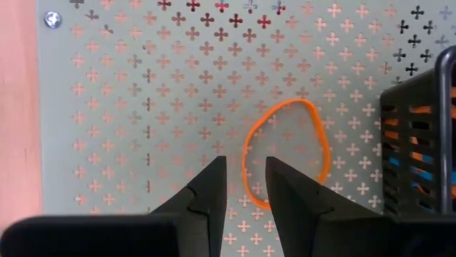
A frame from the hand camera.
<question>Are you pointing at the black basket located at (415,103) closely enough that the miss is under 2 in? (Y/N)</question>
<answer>N.</answer>
